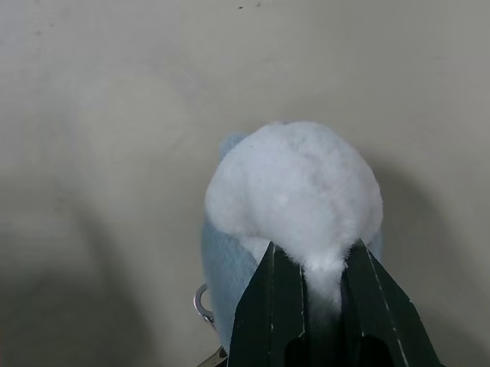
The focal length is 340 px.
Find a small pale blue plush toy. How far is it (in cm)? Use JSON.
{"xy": [292, 186], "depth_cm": 7.8}
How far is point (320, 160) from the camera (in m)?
0.083
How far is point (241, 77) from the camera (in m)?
0.179
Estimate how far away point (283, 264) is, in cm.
7.3
